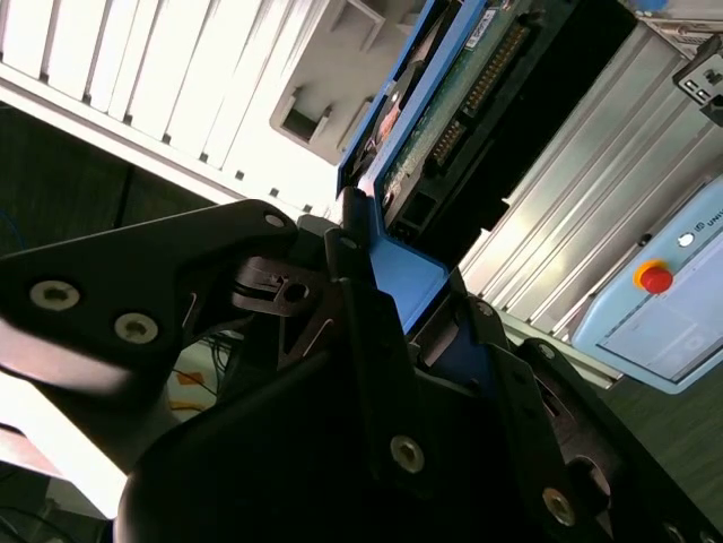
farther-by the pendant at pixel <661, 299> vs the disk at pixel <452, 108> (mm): 388
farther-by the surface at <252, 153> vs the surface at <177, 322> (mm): 388
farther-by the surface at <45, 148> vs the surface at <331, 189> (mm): 787
